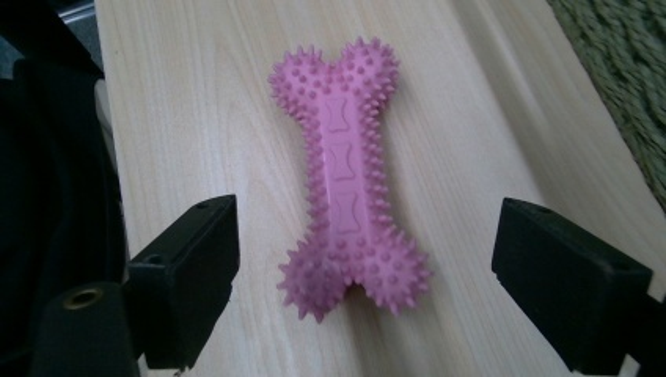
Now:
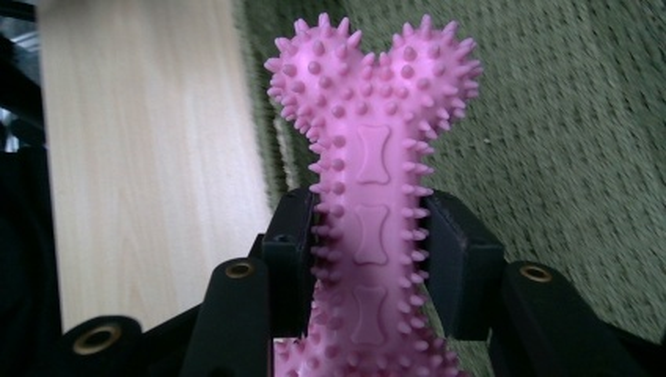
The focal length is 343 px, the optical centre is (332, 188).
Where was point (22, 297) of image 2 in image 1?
[38, 237]
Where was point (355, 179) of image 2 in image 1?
moved
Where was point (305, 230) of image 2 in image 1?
on the gripper
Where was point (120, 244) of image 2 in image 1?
[223, 117]
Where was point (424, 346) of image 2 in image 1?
on the gripper
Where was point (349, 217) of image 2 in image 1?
moved
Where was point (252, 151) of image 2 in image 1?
out of view
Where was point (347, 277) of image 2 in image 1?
moved
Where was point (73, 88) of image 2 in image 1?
out of view
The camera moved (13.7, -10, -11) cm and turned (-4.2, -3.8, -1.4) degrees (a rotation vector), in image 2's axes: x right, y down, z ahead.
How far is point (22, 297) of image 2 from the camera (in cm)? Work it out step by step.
Same point in image 1: (38, 237)
Lens distortion: small
Without the rotation = (38, 237) rotated by (4.2, 3.8, 1.4) degrees = (76, 203)
Disparity in y = 203 - 297 = -94 px
Pixels from centre = 203 - 188 = 15 px
Depth = (focal length · move down - pixels from centre · move ahead) / disparity = (343 · (-10) - 15 · (-11)) / (-94) = (-3430 - (-165)) / (-94) = -3265 / (-94) = 34.7 cm
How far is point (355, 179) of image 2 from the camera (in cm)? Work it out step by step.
Same point in image 1: it moved, so can't triangulate
Estimated depth ≈ 7.8 cm
